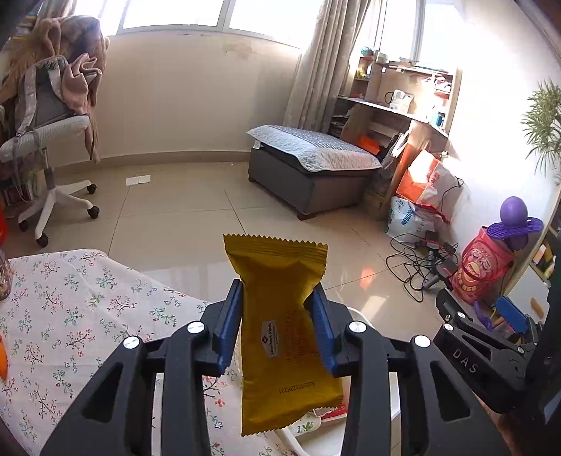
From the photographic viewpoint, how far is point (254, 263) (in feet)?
0.384

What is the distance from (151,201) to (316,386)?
3.842 ft

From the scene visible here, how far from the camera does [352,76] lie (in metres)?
1.607

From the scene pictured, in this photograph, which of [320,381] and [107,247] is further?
[107,247]

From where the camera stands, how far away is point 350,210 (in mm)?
1353

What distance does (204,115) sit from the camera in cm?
142.1

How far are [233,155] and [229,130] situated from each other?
0.706 feet

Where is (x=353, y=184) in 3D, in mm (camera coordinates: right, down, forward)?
(427, -256, 1223)

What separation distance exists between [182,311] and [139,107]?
1.564 metres

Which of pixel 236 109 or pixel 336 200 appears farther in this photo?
pixel 236 109

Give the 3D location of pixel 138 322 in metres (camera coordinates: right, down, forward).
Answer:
(-0.212, 0.140, 0.257)

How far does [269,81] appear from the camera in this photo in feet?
4.742

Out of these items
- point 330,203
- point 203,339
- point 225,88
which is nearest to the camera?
point 203,339

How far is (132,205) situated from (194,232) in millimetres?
425

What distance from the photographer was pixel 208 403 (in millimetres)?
184

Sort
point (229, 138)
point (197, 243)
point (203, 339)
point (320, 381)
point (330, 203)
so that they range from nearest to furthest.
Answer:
point (203, 339), point (320, 381), point (197, 243), point (330, 203), point (229, 138)

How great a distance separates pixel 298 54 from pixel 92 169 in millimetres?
1852

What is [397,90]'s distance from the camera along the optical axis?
126.9 centimetres

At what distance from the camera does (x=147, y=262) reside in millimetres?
686

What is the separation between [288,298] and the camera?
0.118 meters

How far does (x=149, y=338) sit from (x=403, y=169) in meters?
1.390

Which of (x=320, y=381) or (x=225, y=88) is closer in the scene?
(x=320, y=381)

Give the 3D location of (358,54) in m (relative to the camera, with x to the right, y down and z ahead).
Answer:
(0.716, -1.580, 1.453)
